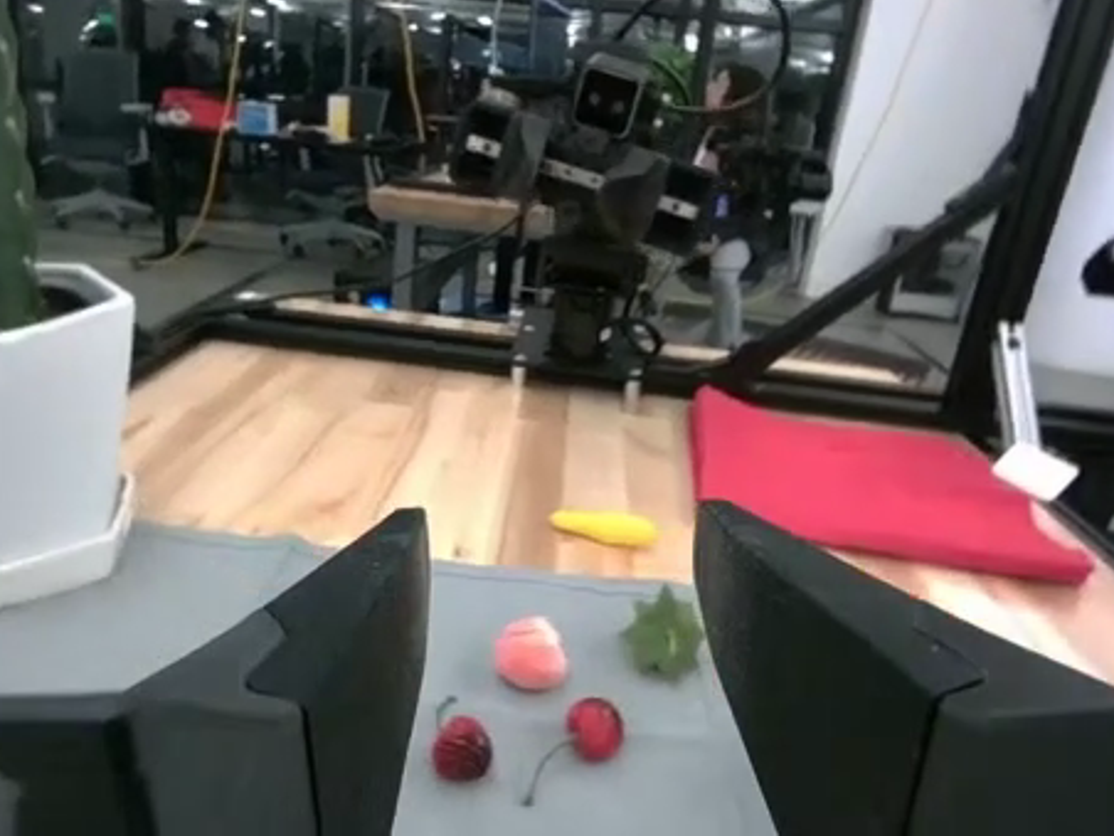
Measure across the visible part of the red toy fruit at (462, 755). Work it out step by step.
Actual span ≈ 2.3 cm
Opposite edges: (462, 716), (462, 780)
Span in pixels = 780 - 716 = 64 px
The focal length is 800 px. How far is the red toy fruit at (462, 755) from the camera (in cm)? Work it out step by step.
Depth = focal length × actual span / span in pixels = 800 × 2.3 / 64 = 28.7 cm
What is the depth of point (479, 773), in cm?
30.8
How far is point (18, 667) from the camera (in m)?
0.34
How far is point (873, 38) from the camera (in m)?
3.95
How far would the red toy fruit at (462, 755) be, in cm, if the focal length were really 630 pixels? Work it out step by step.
Depth = focal length × actual span / span in pixels = 630 × 2.3 / 64 = 22.6 cm
